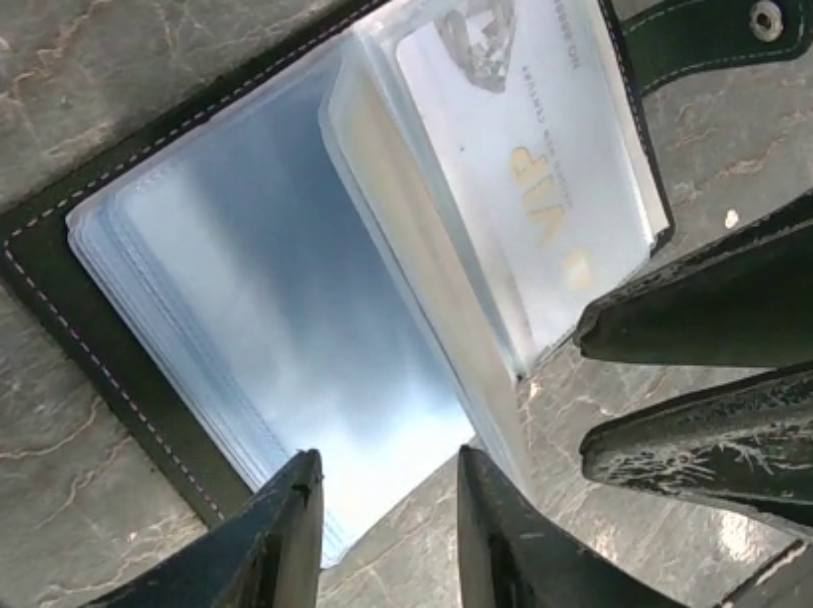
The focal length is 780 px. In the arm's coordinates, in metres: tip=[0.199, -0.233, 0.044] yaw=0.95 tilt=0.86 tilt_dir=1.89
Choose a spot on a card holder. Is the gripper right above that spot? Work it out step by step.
Card holder: at (313, 261)
Going straight down, the gripper lands at: (316, 440)
Offset right in the picture ~ -0.001 m
Offset up in the picture ~ 0.039 m
Picture right, in the arm's axes = (cos(yaw), sin(yaw)) = (cos(0.95), sin(0.95)) = (0.582, 0.813)
Picture up, in the arm's axes = (-sin(yaw), cos(yaw)) = (-0.813, 0.582)
Move = offset right * picture right + offset up * picture up = -0.001 * (0.582, 0.813) + 0.039 * (-0.813, 0.582) = (-0.032, 0.022) m
Target = tip + move = (0.199, -0.233) + (-0.032, 0.022) = (0.167, -0.211) m
Distance to move = sqrt((-0.032)**2 + 0.022**2) = 0.039 m
Lined up (within 0.02 m)? 0.039 >= 0.02, so no
